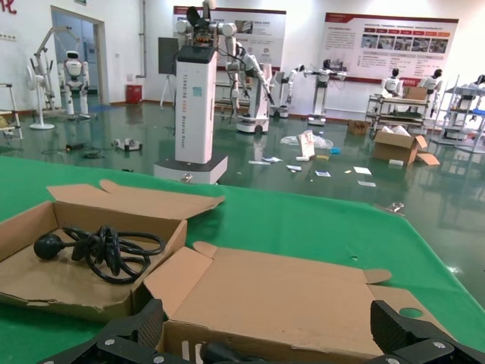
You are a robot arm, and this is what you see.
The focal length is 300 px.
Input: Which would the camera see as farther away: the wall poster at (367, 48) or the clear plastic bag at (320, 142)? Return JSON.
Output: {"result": "wall poster"}
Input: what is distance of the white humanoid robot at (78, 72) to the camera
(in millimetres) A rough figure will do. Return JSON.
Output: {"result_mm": 5344}
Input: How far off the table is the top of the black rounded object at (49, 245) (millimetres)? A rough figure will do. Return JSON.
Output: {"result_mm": 32}
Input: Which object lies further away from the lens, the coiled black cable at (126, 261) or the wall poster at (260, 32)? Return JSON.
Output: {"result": "wall poster"}
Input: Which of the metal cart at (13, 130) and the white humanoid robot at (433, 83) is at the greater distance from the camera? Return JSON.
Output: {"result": "white humanoid robot"}
